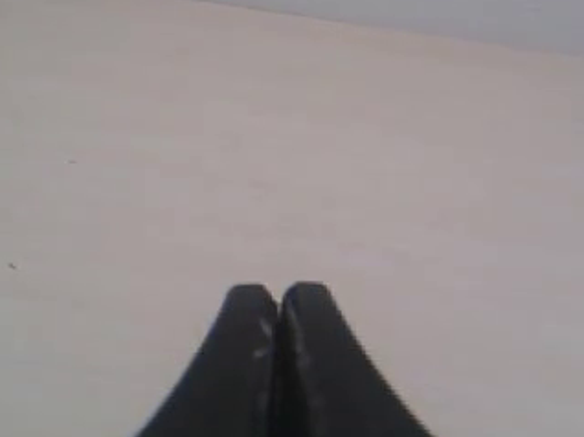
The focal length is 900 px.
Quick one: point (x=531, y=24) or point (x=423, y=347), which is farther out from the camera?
point (x=531, y=24)

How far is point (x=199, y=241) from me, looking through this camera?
17.2 inches

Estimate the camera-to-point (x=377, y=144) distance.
20.7 inches

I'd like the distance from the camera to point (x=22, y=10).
24.2 inches

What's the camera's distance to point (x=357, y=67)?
23.7 inches

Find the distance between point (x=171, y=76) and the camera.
22.2 inches

